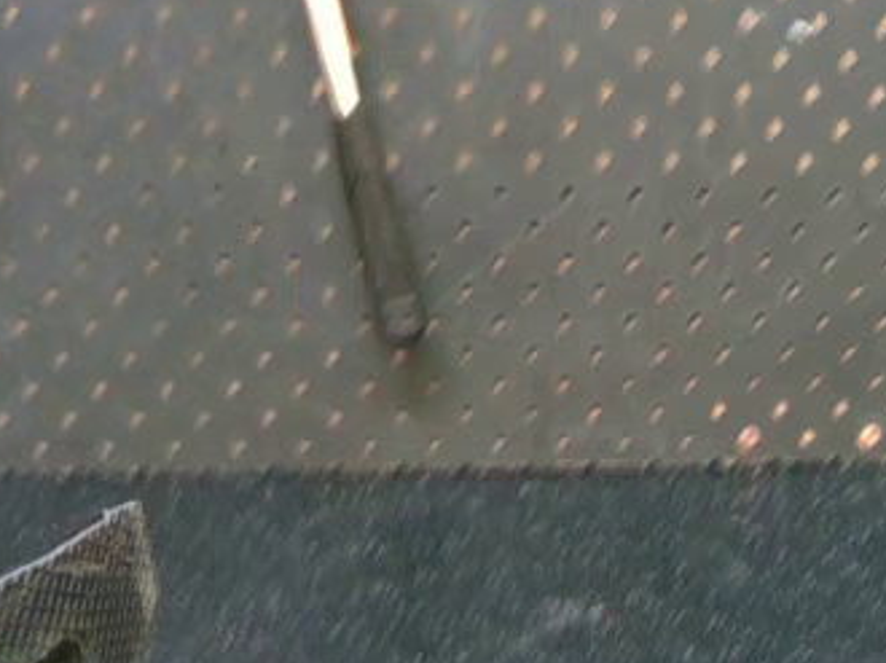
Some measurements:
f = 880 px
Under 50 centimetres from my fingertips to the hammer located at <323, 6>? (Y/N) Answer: Y
